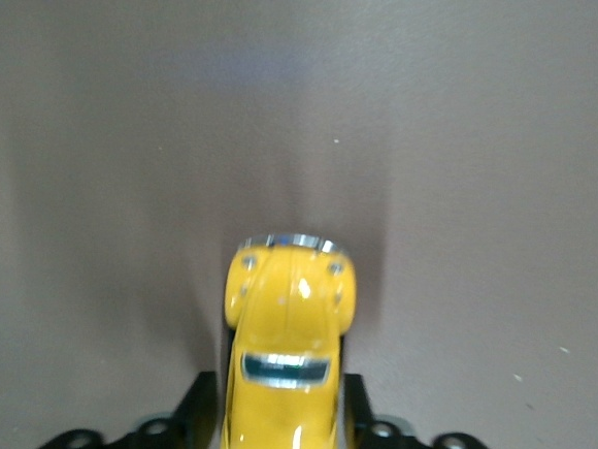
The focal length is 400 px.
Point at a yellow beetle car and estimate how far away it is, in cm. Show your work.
Position in the image: (291, 283)
Edges: (229, 363), (339, 367)
Apparent size = sqrt((339 - 229)**2 + (367 - 363)**2) = 110 px
Actual size ~ 3.9 cm
Distance from the camera = focal length * actual size / apparent size = 400 * 3.9 / 110 = 14.2 cm
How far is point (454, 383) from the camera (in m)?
0.170
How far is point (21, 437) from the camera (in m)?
0.160
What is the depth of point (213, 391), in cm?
14.9
